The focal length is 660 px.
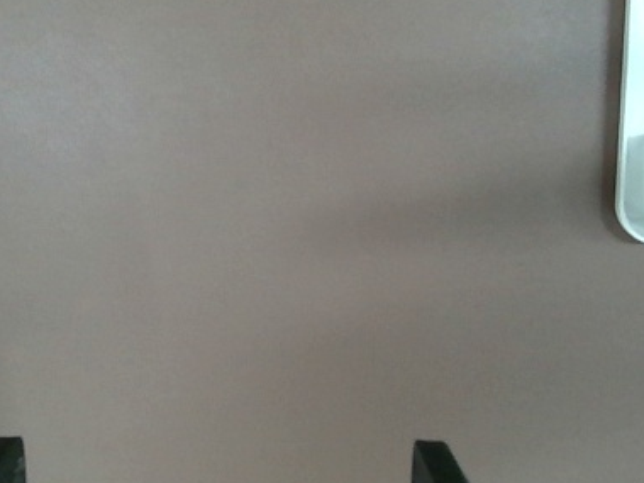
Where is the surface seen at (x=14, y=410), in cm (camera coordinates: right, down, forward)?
(-25.0, 13.8, 51.4)

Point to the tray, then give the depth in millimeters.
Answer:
(639,205), 521 millimeters

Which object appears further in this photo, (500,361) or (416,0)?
(500,361)

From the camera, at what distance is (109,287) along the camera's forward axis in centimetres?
50.0

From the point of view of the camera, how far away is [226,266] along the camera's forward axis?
1.656 feet

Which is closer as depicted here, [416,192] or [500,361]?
[416,192]

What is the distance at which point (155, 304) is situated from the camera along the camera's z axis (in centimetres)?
50.6

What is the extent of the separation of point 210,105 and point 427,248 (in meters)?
0.197

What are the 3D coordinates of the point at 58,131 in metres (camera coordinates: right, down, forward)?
(-0.196, -0.082, 0.471)

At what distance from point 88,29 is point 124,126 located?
7.3 centimetres

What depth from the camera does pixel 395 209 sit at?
1.664 ft

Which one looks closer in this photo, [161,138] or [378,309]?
[161,138]

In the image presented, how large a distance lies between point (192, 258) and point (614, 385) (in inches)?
13.97

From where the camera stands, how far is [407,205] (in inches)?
19.99

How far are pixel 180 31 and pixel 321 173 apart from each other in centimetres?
14.6

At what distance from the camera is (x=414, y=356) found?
534 millimetres

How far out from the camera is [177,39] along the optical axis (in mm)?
466

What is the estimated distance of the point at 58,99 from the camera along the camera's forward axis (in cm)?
46.6
